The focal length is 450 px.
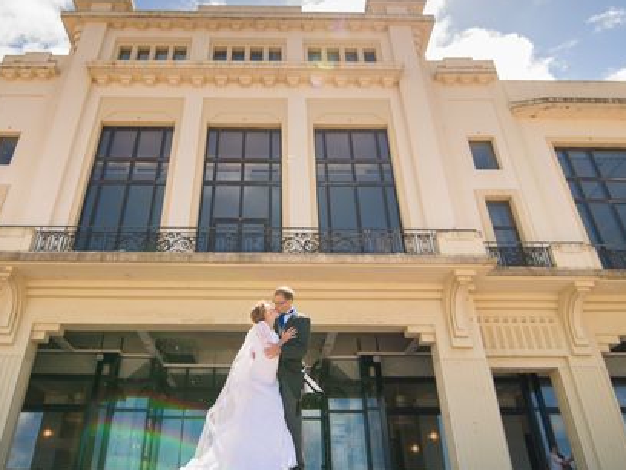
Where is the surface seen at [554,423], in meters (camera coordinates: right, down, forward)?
(4.96, 3.84, 10.21)

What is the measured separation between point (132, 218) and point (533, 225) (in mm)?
9660

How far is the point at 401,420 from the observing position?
35.1 feet

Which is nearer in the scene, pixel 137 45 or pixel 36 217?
pixel 36 217

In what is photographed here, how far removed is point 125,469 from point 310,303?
5.16m

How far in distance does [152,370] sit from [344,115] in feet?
27.1

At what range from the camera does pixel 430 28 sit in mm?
14540

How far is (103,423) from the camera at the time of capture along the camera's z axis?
985 centimetres

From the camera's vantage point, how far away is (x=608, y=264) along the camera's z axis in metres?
11.3

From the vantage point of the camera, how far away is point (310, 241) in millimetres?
10112

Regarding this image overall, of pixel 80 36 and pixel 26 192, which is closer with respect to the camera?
pixel 26 192

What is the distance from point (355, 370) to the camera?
10983mm

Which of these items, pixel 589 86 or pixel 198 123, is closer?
pixel 198 123

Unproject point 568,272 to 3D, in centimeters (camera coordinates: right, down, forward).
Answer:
(517, 71, 985)

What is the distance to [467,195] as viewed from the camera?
1174 centimetres

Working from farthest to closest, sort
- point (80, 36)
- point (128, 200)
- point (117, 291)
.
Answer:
point (80, 36) → point (128, 200) → point (117, 291)

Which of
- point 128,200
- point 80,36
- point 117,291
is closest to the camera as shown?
point 117,291

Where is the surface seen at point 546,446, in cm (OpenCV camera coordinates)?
(471, 424, 1004)

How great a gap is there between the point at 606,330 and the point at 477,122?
19.9 feet

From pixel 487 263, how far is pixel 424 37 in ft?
28.6

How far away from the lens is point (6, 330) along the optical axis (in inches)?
336

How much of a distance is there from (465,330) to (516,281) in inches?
63.2

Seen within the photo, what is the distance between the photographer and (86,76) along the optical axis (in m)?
12.2
